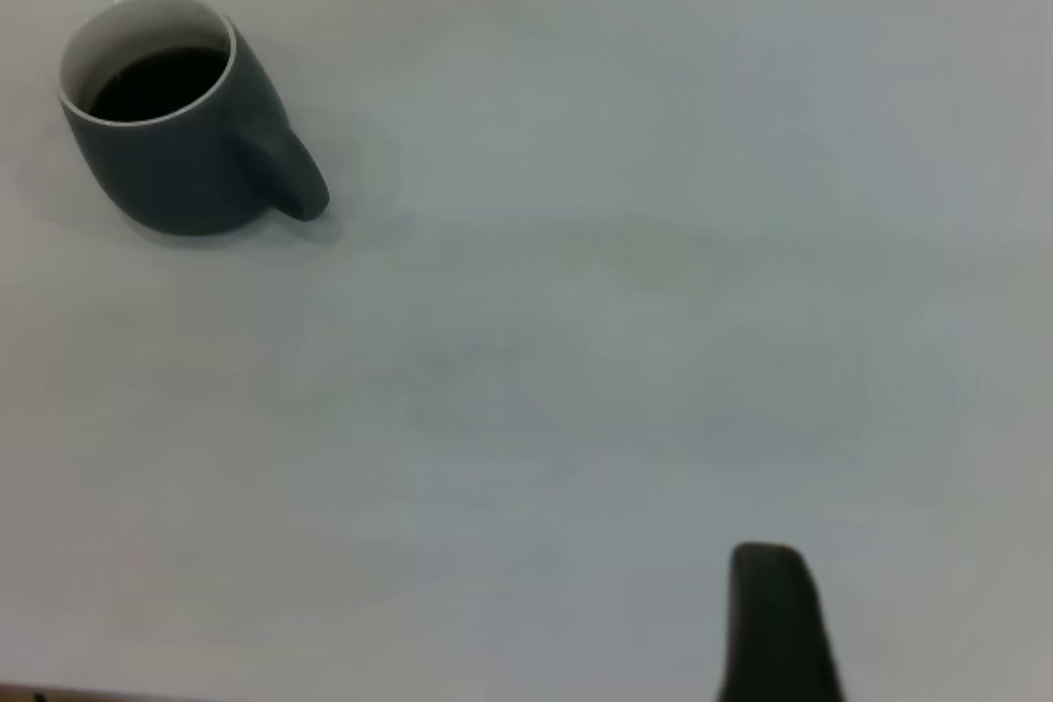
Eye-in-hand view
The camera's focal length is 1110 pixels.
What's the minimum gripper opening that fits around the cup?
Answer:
About 0.093 metres.
